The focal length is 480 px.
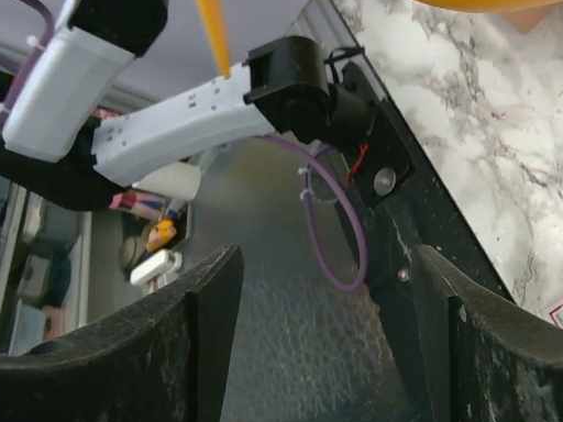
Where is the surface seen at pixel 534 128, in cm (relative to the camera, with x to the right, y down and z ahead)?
(20.6, -6.7, 36.1)

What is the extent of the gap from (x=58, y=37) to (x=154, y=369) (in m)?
0.378

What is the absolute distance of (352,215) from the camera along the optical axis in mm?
497

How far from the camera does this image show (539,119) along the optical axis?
0.359 meters

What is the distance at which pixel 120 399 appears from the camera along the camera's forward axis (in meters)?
0.073

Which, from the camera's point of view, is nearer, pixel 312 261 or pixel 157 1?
pixel 157 1

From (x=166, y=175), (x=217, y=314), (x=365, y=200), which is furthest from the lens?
(x=166, y=175)

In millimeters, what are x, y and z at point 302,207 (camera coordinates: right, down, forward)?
(29, -5, 608)

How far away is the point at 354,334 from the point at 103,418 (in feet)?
1.417

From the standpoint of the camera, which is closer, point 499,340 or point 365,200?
point 499,340

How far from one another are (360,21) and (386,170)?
9.14 inches

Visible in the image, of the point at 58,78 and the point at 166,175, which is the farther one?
the point at 166,175

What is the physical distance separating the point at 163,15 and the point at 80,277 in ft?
6.932

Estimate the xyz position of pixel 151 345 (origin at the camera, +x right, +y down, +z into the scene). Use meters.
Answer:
(-0.021, 0.022, 0.084)

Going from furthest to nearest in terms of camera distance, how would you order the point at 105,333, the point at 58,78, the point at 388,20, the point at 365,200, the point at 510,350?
1. the point at 388,20
2. the point at 365,200
3. the point at 58,78
4. the point at 105,333
5. the point at 510,350

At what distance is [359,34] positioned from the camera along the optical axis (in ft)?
1.953

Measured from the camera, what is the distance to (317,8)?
2.274ft

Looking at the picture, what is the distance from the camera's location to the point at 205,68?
0.778 m

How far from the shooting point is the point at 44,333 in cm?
205.9

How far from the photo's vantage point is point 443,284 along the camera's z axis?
10.4 cm

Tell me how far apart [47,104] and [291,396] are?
381 mm

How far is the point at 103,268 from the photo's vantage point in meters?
2.630

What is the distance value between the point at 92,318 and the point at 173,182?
5.745 ft
